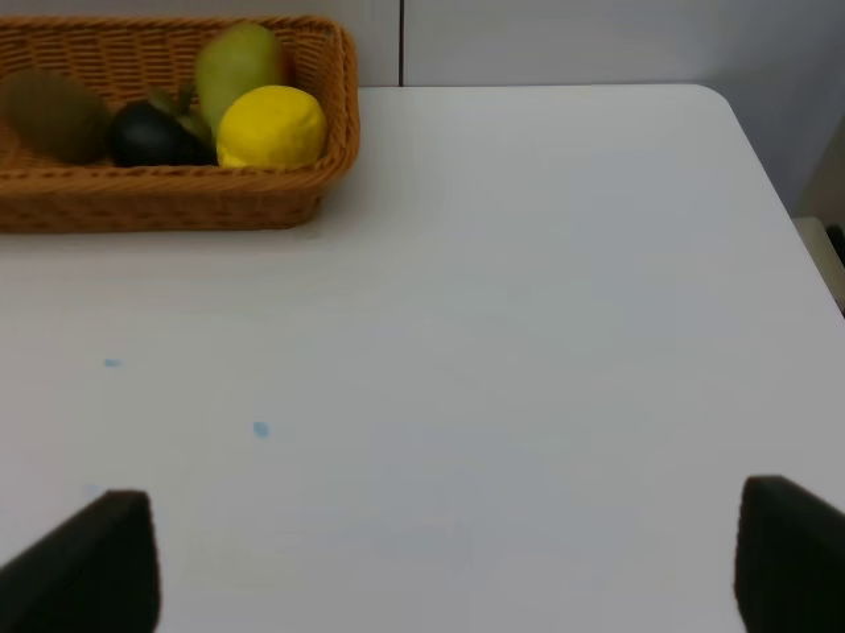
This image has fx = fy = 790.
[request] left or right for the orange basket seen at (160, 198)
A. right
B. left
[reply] B. left
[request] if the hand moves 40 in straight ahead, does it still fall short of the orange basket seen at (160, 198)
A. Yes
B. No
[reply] B. No
